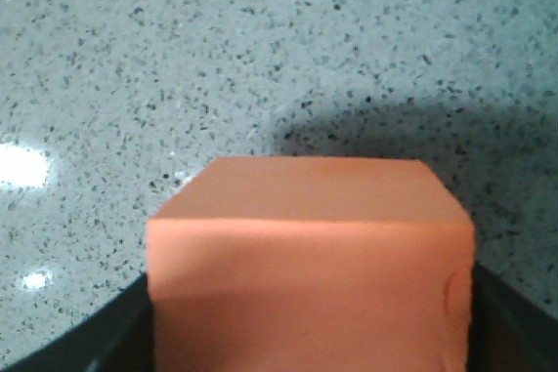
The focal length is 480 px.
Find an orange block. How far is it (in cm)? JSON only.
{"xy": [311, 275], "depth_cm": 8.7}
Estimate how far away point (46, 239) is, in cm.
19.9
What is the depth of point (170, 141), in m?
0.179
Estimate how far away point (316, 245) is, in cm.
8.6
